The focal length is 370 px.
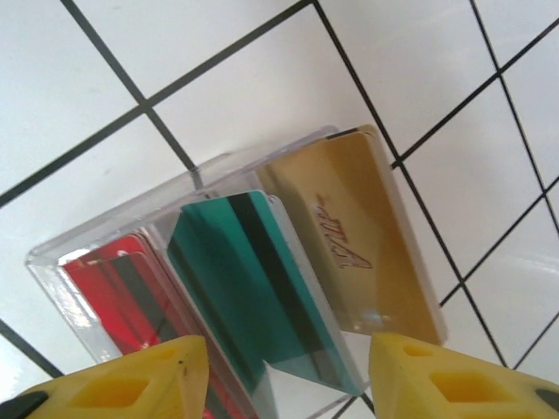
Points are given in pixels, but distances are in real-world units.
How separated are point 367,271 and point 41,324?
13.4 centimetres

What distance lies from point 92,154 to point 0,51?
0.05 m

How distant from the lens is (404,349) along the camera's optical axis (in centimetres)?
7.8

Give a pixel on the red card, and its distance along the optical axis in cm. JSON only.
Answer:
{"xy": [122, 288], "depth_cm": 12.5}

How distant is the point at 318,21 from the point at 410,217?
122 millimetres

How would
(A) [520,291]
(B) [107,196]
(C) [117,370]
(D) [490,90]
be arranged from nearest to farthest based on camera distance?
(C) [117,370]
(B) [107,196]
(D) [490,90]
(A) [520,291]

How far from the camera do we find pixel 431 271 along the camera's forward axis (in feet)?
0.78

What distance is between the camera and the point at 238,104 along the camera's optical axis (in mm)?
177

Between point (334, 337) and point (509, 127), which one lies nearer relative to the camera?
point (334, 337)

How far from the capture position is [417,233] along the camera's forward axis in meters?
0.23

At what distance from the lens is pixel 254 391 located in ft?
0.46

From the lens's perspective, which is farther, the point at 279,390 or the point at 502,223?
the point at 502,223

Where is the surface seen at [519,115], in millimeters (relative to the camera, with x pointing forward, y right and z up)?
(256, 166, 65)

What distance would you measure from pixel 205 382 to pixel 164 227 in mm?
51

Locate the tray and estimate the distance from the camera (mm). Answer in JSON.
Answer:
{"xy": [50, 270], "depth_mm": 149}

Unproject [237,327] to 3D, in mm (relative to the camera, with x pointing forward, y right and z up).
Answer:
(133, -15, -42)

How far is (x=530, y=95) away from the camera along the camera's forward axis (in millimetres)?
258

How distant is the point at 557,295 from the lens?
295mm

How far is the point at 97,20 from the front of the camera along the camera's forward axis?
150 millimetres
